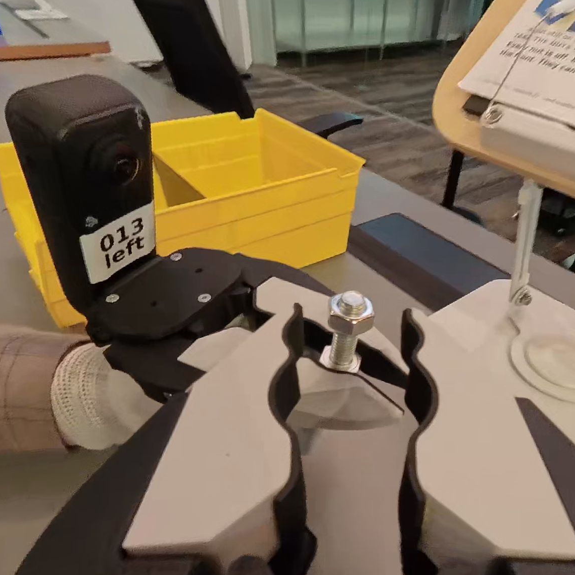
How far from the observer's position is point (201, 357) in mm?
173

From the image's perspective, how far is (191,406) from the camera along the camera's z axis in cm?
9.0

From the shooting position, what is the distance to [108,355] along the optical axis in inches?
7.21

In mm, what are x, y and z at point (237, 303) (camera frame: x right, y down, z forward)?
(-23, 11, 209)

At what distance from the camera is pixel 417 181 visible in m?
2.49

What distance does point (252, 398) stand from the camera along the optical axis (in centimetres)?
9.1

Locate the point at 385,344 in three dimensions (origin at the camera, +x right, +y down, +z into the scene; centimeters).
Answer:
(4.3, 2.6, 16.9)

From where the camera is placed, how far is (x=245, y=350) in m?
0.11

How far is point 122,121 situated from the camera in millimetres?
173

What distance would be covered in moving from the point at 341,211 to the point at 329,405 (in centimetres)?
31.3

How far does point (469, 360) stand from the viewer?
0.320 feet

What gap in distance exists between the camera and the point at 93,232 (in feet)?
0.62

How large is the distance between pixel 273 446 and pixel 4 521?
0.843 feet

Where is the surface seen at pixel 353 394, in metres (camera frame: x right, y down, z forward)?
(0.025, 0.042, 0.148)

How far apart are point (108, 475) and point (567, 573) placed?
0.256 feet
